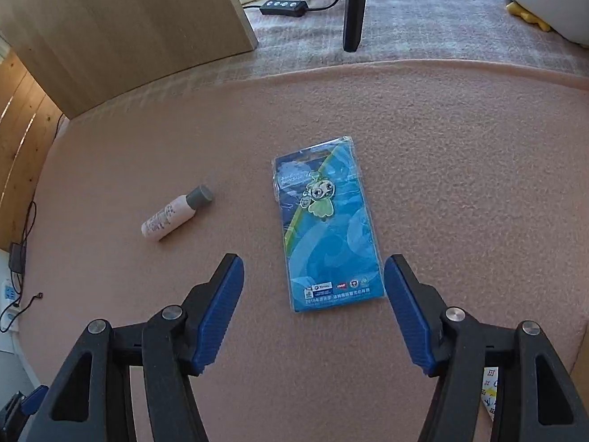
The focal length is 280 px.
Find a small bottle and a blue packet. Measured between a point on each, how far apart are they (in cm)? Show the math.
Small bottle: at (186, 205), depth ≈ 20.1 cm
Blue packet: at (329, 243), depth ≈ 16.4 cm
Offset across the image ≈ 11.2 cm
Depth offset = 20.1 - 16.4 = 3.7 cm
Distance = sqrt(offset across the image^2 + depth offset^2) = sqrt(11.2^2 + 3.7^2) = 11.8 cm
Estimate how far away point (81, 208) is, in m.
0.290
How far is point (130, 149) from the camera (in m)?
0.287
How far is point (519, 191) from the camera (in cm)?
14.2
